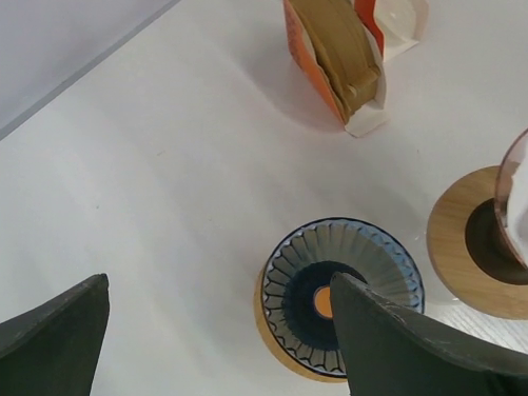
**Question:** Please estimate the fingertips' distance from the round wooden collar at x=497, y=298.
(1) 25.7 cm
(2) 14.7 cm
**Answer:** (1) 25.7 cm

